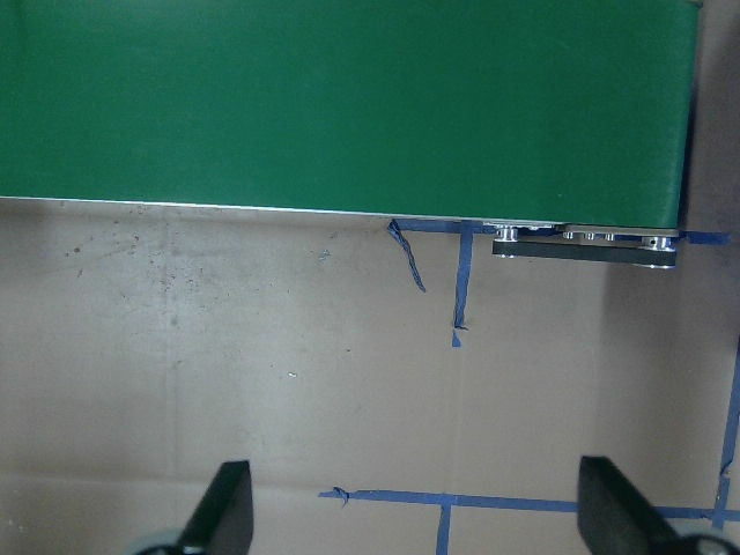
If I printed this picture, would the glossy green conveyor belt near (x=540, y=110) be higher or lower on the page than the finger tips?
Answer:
higher
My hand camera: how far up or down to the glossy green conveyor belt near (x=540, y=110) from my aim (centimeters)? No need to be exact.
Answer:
15 cm up
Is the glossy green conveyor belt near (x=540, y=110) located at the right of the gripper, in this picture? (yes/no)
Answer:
yes
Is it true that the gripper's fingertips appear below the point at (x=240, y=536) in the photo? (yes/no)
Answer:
no
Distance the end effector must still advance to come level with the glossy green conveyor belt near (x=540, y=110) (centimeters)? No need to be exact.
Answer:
approx. 22 cm
